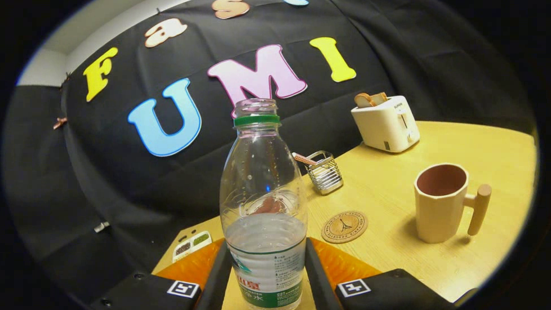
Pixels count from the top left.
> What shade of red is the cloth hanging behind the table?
It isn't red; the cloth is black.
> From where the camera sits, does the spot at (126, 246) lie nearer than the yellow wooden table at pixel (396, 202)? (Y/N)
N
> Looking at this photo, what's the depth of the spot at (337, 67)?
73.6 centimeters
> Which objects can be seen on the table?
Bottle, mug, toaster, round coaster, small wire basket
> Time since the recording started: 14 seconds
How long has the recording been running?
14 seconds
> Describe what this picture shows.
A gripper is at a clear plastic bottle on a table with a mug and a toy-like toaster, in front of a dark cloth with colourful letters.
